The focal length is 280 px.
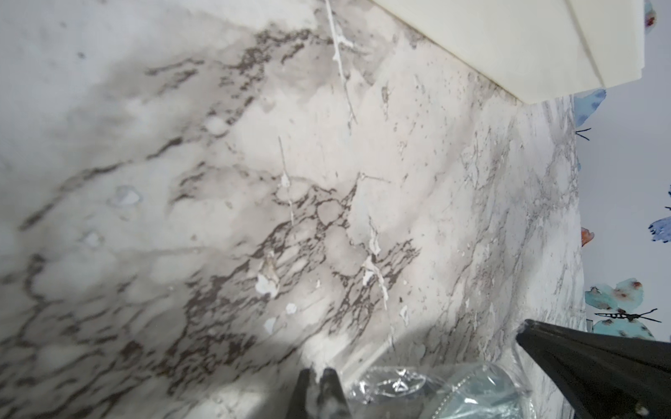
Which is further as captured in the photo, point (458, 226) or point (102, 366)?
point (458, 226)

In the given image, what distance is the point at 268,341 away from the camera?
0.286 ft

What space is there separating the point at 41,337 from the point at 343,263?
8.7cm

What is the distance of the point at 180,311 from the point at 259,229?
3.0 cm

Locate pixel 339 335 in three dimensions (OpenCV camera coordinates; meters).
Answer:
(0.001, 0.047, 0.109)

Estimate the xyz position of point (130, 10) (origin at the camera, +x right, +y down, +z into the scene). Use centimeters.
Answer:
(-4.8, -4.4, 6.4)

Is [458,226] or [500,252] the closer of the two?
[458,226]

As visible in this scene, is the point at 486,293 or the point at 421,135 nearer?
the point at 421,135

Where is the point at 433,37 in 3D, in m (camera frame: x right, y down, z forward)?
(0.053, -0.087, 0.161)

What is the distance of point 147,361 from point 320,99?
0.306 ft

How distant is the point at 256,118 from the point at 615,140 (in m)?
0.722

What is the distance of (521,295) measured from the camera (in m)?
0.285

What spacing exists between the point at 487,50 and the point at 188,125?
181mm

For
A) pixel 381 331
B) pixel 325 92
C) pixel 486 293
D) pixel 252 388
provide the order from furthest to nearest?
pixel 486 293, pixel 381 331, pixel 325 92, pixel 252 388

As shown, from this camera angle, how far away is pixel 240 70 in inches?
3.29

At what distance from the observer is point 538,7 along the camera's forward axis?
0.141 m

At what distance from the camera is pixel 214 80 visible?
0.078m

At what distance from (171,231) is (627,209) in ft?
2.540

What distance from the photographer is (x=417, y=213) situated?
153 mm

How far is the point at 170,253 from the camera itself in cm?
6.8

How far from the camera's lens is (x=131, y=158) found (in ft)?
0.206

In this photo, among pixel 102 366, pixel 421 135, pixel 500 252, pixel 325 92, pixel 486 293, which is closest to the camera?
pixel 102 366

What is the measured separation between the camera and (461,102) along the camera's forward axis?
0.637 ft
